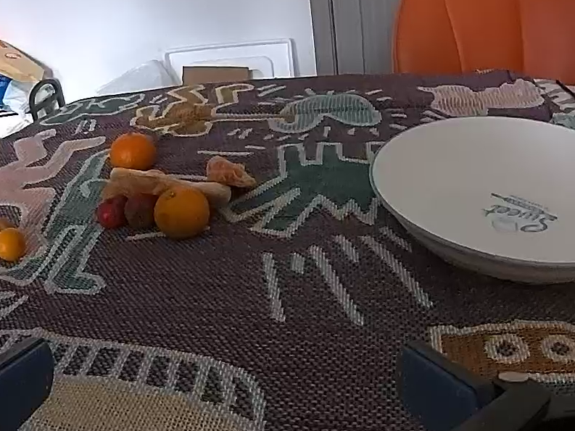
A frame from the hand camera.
the big orange @ [183, 208] grip opening = 3.9 cm
the big orange @ [183, 208] ↔ the white plate @ [509, 198] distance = 23.5 cm
depth at the big orange @ [183, 208] = 36.9 cm
